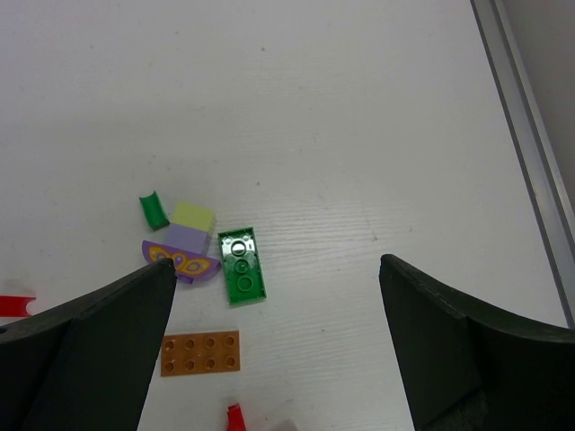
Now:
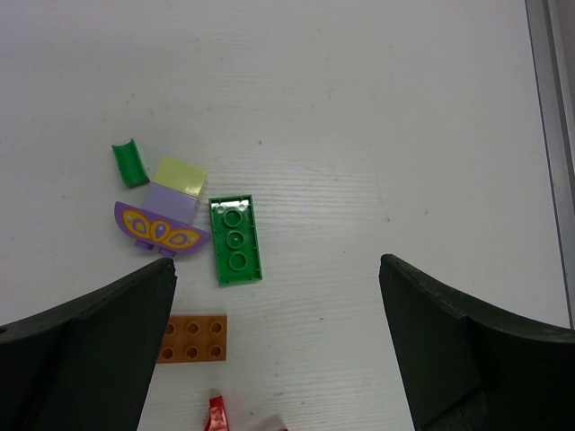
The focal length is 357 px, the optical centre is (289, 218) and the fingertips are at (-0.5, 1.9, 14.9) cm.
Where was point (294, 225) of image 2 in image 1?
[292, 250]
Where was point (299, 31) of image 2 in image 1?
[285, 90]
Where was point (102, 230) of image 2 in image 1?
[134, 265]
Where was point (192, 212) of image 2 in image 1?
[204, 244]
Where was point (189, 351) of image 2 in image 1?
[207, 362]
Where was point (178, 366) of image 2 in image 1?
[199, 376]
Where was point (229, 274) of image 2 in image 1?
[238, 294]
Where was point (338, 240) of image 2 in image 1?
[332, 260]
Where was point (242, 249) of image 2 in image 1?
[248, 273]
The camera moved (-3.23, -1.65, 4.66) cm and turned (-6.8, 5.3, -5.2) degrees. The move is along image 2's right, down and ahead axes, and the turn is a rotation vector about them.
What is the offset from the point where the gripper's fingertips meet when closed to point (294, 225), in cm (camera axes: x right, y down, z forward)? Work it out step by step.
Same point in image 1: (292, 250)
Lens distortion: small
Corrected for the turn = (292, 250) rotated by (6.8, -5.3, 5.2) degrees = (258, 206)
Shift in x = 258 − 294 = -36 px
Pixels from centre = 258 − 289 = -31 px
Depth = (focal length × move right − pixels from centre × move ahead) / shift = (357 × (-3.23) − (-31) × 4.66) / (-36) = (-1153.11 − (-144.46)) / (-36) = -1008.65 / (-36) = 28.0 cm
Right of the camera = (x − centre x) × depth / focal length = (294 − 289) × 28.0 / 357 = 0.4 cm
Down from the camera = (y − centre y) × depth / focal length = (225 − 218) × 28.0 / 357 = 0.5 cm
Offset = (right, down, depth) − fingertips = (0.4, 0.5, 28.0) − (-0.5, 1.9, 14.9) = (0.9, -1.4, 13.1) cm
Between the fingers? no
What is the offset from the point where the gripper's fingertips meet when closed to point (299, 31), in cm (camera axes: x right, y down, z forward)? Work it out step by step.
Same point in image 1: (285, 90)
Lens distortion: small
Corrected for the turn = (285, 90) rotated by (6.8, -5.3, 5.2) degrees = (265, 38)
Shift in x = 265 − 299 = -34 px
Pixels from centre = 265 − 289 = -24 px
Depth = (focal length × move right − pixels from centre × move ahead) / shift = (357 × (-3.23) − (-24) × 4.66) / (-34) = (-1153.11 − (-111.84)) / (-34) = -1041.27 / (-34) = 30.6 cm
Right of the camera ≈ 0.9 cm
Down from the camera ≈ -16.2 cm
Offset = (right, down, depth) − fingertips = (0.9, -16.2, 30.6) − (-0.5, 1.9, 14.9) = (1.4, -18.1, 15.7) cm
Between the fingers? no
